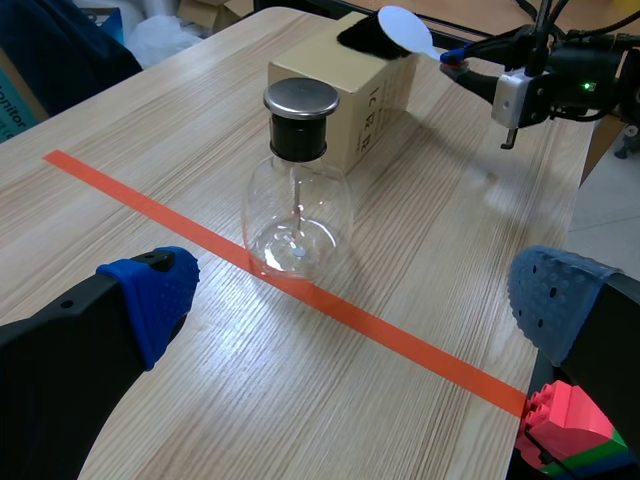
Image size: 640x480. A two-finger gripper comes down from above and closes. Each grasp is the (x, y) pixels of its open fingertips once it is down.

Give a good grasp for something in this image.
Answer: [[252, 115], [344, 163]]

